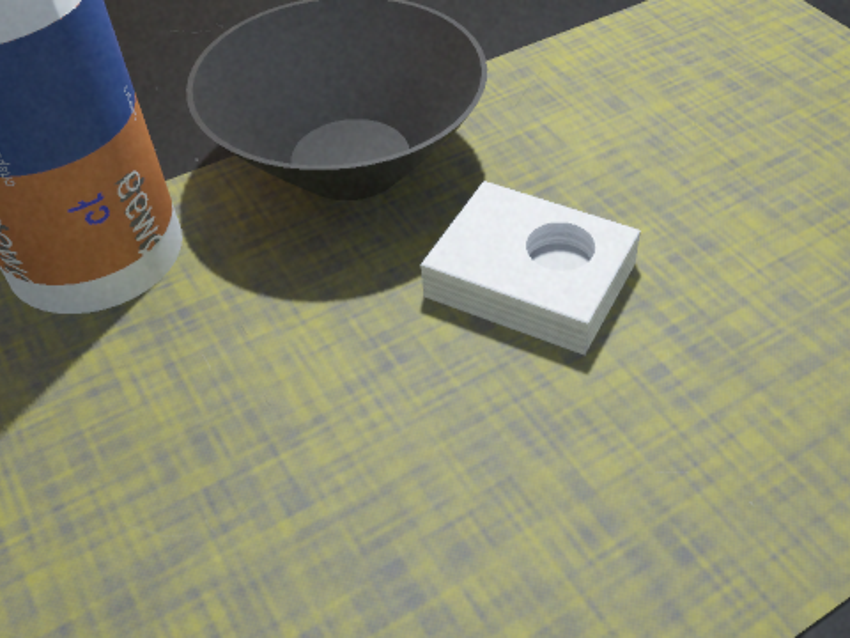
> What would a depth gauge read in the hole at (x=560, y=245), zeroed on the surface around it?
Approx. 11 mm.
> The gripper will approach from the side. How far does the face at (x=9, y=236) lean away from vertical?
Approx. 0°.
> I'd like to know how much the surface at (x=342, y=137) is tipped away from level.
Approx. 0°.
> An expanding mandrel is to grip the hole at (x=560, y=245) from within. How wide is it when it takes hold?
Approx. 25 mm.
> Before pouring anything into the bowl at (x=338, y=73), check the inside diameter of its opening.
Approx. 109 mm.
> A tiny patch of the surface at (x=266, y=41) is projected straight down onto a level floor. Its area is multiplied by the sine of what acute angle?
Approx. 36°.
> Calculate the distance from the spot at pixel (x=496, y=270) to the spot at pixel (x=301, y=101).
Approx. 131 mm.
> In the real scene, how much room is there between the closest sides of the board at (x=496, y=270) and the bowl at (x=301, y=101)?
Approx. 21 mm.
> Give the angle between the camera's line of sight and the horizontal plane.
Approx. 48°.
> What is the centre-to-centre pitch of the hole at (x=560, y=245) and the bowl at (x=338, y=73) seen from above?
Approx. 106 mm.
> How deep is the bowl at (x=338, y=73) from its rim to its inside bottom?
Approx. 39 mm.
